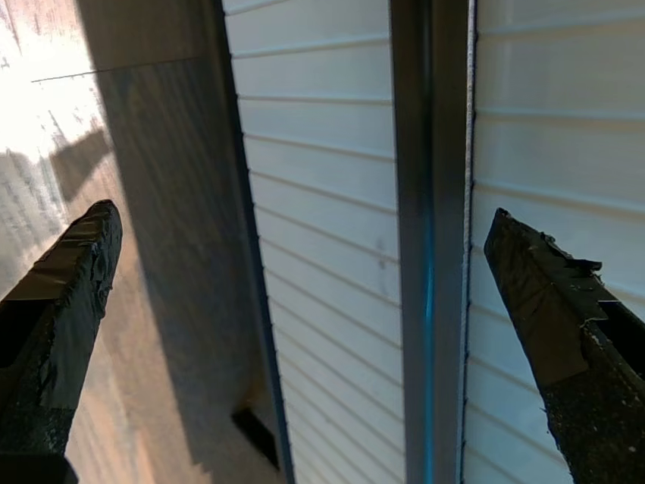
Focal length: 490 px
Depth-wise, how much farther is the surface at 124,43 than the handle strip at pixel 430,242?
[a] 29.2 centimetres
[b] 90.5 centimetres
[c] 51.4 centimetres
[d] 16.6 centimetres
d
Can you tell if the surface at 474,173 is more than 7 centimetres away from the camera?
[a] No
[b] Yes
b
Do you think the surface at 221,470 or the surface at 370,283 is closer to the camera?
[a] the surface at 221,470
[b] the surface at 370,283
b
So how far away from us is the surface at 92,158 in this picture?
[a] 33.2 centimetres
[b] 17.0 centimetres
a
How far is the surface at 195,302 from where the picture was taken?
[a] 151.2 centimetres
[b] 79.0 centimetres
[c] 41.3 centimetres
c
How far from the camera would you say the surface at 607,284 is?
[a] 13.4 centimetres
[b] 39.6 centimetres
[c] 19.2 centimetres
[d] 27.6 centimetres
a
What's the 3D distance the handle strip at pixel 430,242 to the surface at 474,173?
[a] 1.5 centimetres
[b] 0.9 centimetres
[c] 2.5 centimetres
c
Estimate, in the real 3D scene, the distance from the surface at 124,43 to the surface at 607,284.
[a] 7.4 centimetres
[b] 32.3 centimetres
[c] 12.1 centimetres
[d] 19.7 centimetres
b
